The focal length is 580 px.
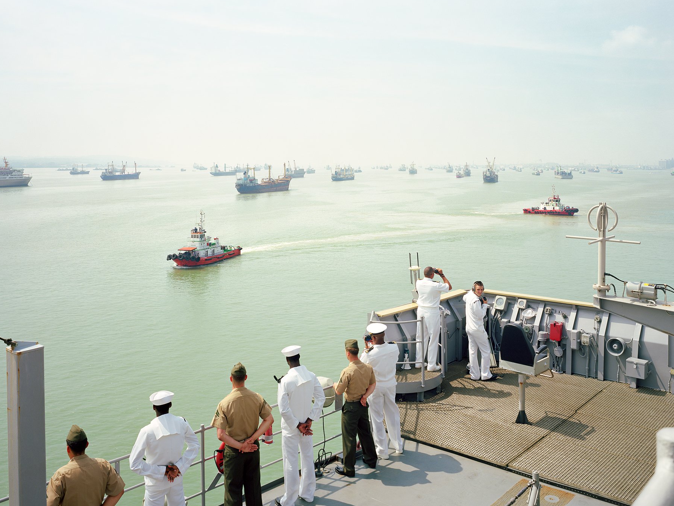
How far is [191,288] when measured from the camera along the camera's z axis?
45.1m

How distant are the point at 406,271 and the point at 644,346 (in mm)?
35774

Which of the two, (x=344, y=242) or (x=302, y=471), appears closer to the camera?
(x=302, y=471)

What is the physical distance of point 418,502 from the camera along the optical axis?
20.1 ft

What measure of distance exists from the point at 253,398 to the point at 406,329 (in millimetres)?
4323

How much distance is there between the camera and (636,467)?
6616 mm

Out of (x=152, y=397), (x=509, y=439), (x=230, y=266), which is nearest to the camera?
(x=152, y=397)

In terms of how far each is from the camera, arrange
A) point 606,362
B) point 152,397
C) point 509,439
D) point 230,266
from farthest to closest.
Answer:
point 230,266 > point 606,362 > point 509,439 > point 152,397

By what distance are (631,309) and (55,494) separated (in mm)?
6049

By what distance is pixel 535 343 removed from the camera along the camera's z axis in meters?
9.77

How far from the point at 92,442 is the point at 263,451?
232 inches

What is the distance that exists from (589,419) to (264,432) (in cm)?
475

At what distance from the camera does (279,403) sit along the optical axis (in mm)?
5937

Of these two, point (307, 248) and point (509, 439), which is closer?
point (509, 439)

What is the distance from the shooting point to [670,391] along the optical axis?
8.64 meters

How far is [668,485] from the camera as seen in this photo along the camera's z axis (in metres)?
0.96

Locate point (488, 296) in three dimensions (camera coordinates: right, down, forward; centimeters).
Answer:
(280, 80, 1068)

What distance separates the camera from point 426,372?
897cm

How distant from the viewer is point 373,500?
20.4ft

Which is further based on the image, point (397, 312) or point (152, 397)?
point (397, 312)

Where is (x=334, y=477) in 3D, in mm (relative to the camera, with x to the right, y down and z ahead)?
(-26, 2632, 6797)

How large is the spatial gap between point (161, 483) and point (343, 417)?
2205 mm

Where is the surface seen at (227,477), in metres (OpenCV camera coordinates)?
(-1.05, 2.16, 5.59)
